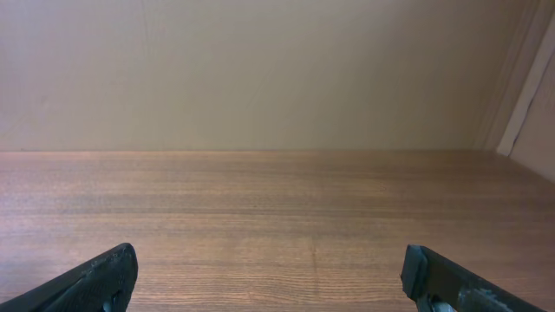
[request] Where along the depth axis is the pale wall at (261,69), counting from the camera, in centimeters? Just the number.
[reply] 55.6
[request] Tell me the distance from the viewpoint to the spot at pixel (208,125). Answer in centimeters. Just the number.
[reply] 60.3
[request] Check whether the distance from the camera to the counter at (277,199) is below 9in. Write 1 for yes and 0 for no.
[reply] 0
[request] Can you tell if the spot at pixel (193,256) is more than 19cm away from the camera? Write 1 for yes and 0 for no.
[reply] 1
